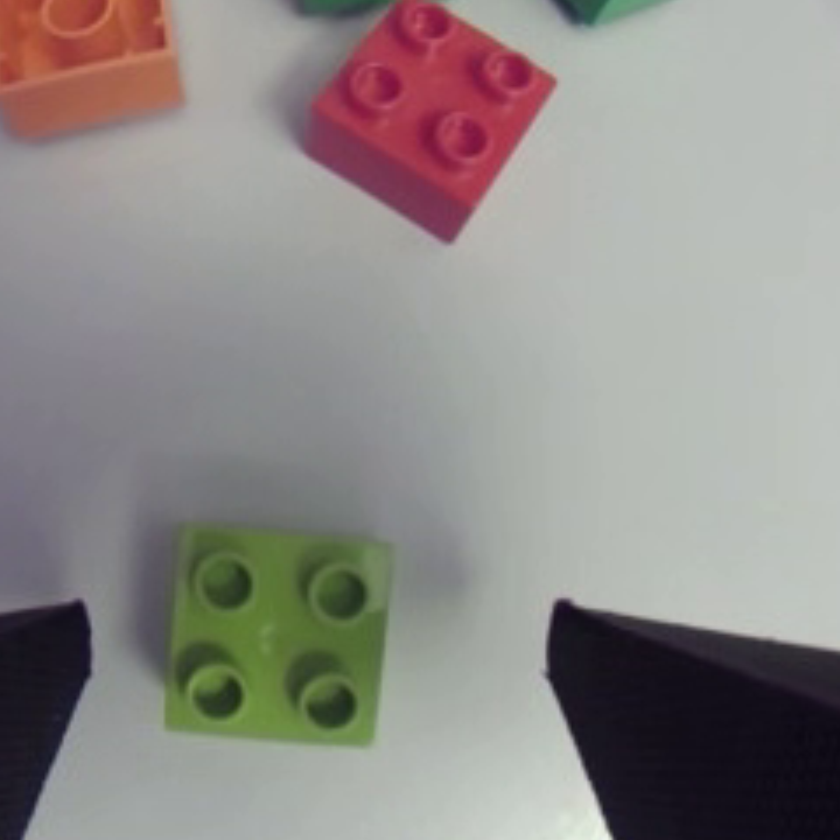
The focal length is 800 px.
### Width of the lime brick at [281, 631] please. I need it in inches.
Approximately 1.2 in.

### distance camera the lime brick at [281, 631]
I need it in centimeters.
Approximately 11.3 cm.

